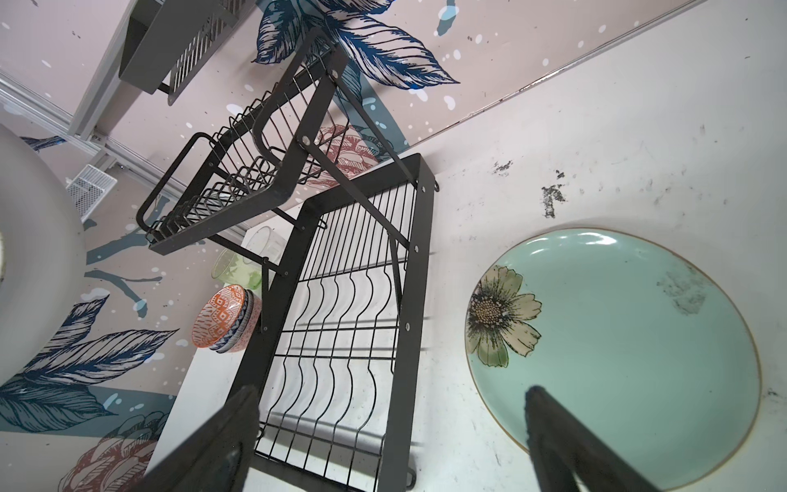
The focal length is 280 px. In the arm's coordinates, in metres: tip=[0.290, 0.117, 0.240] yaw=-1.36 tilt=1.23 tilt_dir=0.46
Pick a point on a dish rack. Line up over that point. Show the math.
Dish rack: at (329, 364)
Going straight down, the gripper lands at: (539, 447)
Gap right in the image ~ -0.249 m
Gap up in the image ~ 0.102 m
Image right, in the arm's axes = (cos(yaw), sin(yaw)) = (cos(-1.36), sin(-1.36)) = (0.209, -0.978)
Image up, in the arm's axes = (-sin(yaw), cos(yaw)) = (0.978, 0.209)
Move = gap right * image right + gap up * image up = -0.249 * (0.209, -0.978) + 0.102 * (0.978, 0.209) = (0.048, 0.265) m
New position = tip + move = (0.290, 0.117) + (0.048, 0.265) = (0.338, 0.382) m
Distance to move = sqrt(0.048**2 + 0.265**2) = 0.269 m
Lined up already (within 0.02 m)? 0.269 >= 0.02, so no
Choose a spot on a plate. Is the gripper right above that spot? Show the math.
Plate: at (597, 318)
Going straight down, the gripper lands at: (539, 447)
Gap right in the image ~ 0.080 m
Gap up in the image ~ 0.084 m
Image right, in the arm's axes = (cos(yaw), sin(yaw)) = (cos(-1.36), sin(-1.36)) = (0.209, -0.978)
Image up, in the arm's axes = (-sin(yaw), cos(yaw)) = (0.978, 0.209)
Move = gap right * image right + gap up * image up = 0.080 * (0.209, -0.978) + 0.084 * (0.978, 0.209) = (0.099, -0.061) m
New position = tip + move = (0.290, 0.117) + (0.099, -0.061) = (0.389, 0.056) m
Distance to move = sqrt(0.099**2 + (-0.061)**2) = 0.116 m
Lined up (within 0.02 m)? 0.116 >= 0.02, so no
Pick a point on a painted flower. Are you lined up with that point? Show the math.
Painted flower: at (501, 310)
Going straight down, the gripper lands at: (539, 447)
Gap right in the image ~ 0.002 m
Gap up in the image ~ 0.112 m
Image right, in the arm's axes = (cos(yaw), sin(yaw)) = (cos(-1.36), sin(-1.36)) = (0.209, -0.978)
Image up, in the arm's axes = (-sin(yaw), cos(yaw)) = (0.978, 0.209)
Move = gap right * image right + gap up * image up = 0.002 * (0.209, -0.978) + 0.112 * (0.978, 0.209) = (0.110, 0.021) m
New position = tip + move = (0.290, 0.117) + (0.110, 0.021) = (0.400, 0.138) m
Distance to move = sqrt(0.110**2 + 0.021**2) = 0.112 m
Lined up (within 0.02 m)? 0.112 >= 0.02, so no
